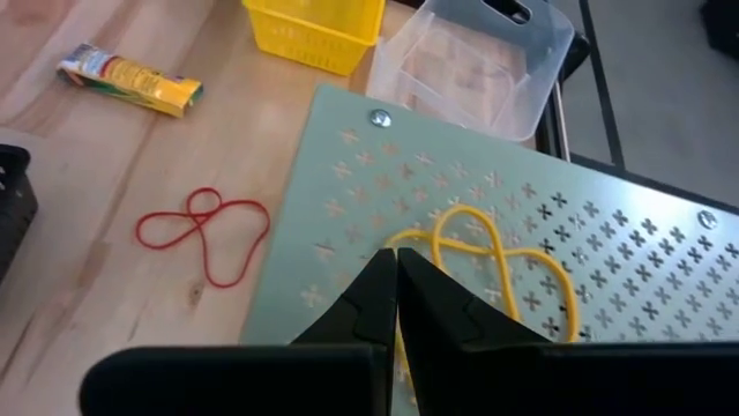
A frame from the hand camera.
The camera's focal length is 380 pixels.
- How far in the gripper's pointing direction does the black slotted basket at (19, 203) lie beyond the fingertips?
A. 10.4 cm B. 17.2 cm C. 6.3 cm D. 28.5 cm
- A
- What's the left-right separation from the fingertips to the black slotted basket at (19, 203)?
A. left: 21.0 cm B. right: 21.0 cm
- A
